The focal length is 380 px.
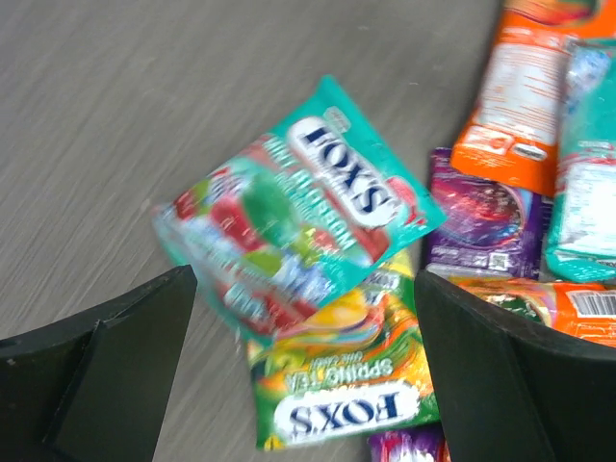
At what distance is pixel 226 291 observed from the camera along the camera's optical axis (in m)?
0.245

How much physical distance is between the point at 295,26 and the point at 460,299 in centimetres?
25.8

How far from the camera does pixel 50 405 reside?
0.066 m

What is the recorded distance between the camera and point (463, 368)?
4.01 inches

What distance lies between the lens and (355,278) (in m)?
0.248

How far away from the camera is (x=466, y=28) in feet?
0.943

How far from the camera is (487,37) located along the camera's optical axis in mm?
287

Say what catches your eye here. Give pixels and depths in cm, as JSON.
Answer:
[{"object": "teal packet", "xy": [298, 207], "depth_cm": 24.7}, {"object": "green-yellow packet", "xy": [337, 396], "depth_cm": 25.2}]

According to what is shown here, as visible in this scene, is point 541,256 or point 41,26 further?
point 41,26

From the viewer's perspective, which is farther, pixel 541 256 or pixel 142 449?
pixel 541 256

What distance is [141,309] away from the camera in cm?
10.2

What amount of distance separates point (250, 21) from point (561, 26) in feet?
0.731

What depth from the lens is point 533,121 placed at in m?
0.258

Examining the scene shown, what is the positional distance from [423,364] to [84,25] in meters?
0.355

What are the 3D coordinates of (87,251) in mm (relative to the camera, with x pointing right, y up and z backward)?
(-169, -15, -286)

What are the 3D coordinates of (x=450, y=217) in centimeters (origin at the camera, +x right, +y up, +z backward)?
(10.2, 1.1, -27.0)

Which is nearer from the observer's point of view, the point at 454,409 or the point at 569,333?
the point at 454,409

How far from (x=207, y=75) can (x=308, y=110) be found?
0.085m
